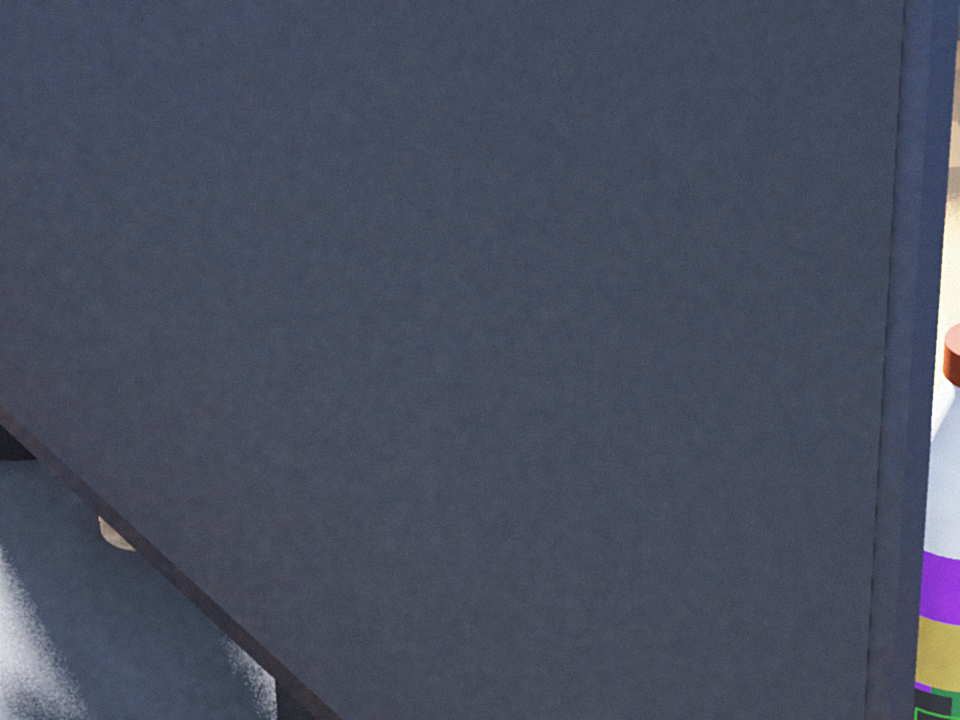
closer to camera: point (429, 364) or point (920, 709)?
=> point (429, 364)
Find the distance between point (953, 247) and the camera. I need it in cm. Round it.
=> 155
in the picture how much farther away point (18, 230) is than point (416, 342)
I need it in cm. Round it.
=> 24
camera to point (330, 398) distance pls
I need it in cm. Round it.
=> 101
